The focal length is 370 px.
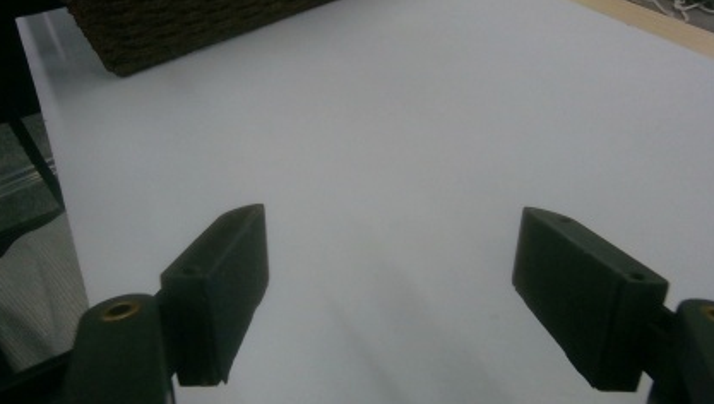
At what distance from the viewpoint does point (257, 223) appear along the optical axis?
0.094 meters

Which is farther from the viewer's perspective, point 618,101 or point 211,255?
point 618,101

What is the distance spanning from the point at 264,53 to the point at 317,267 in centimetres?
23.2

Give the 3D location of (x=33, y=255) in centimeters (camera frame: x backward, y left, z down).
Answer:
(-29.1, 25.4, 4.2)

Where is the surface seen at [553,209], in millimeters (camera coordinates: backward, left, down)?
(-232, -123, 5)

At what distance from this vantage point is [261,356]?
18.2 cm

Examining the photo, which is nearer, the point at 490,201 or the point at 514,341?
the point at 514,341

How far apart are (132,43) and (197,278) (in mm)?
337

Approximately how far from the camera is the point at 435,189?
0.244 m

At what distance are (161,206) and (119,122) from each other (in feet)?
0.346

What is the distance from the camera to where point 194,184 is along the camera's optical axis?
253 mm

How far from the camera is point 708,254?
0.210 metres

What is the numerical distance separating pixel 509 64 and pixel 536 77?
28 mm

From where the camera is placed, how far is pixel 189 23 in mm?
334

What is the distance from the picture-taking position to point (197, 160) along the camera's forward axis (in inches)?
10.51

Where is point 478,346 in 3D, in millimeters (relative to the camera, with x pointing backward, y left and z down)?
(-182, -60, 71)

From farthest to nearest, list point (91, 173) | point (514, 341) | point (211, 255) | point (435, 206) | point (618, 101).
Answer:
point (618, 101) → point (91, 173) → point (435, 206) → point (514, 341) → point (211, 255)

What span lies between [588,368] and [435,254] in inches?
5.52

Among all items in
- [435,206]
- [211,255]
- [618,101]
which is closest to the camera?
[211,255]

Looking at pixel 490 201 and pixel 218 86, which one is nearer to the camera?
pixel 490 201

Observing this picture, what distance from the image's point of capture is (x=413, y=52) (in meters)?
0.345

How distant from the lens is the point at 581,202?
0.235 m

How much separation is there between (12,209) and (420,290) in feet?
4.706
